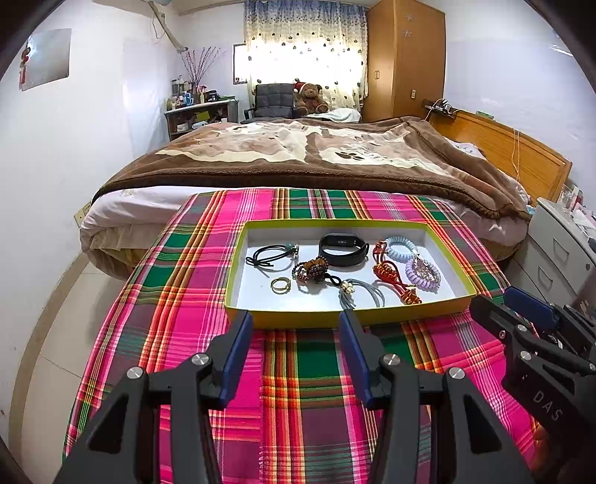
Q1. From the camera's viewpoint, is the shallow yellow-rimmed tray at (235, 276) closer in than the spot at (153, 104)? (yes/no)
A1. yes

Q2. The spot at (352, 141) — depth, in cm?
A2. It's roughly 114.4 cm from the lens.

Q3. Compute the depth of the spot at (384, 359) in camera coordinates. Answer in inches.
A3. 2.9 in, roughly.

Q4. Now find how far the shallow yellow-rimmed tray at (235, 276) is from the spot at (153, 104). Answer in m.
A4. About 2.349 m apart.

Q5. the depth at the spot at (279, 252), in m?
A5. Approximately 0.304 m.

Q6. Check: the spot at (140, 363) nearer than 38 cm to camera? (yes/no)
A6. yes

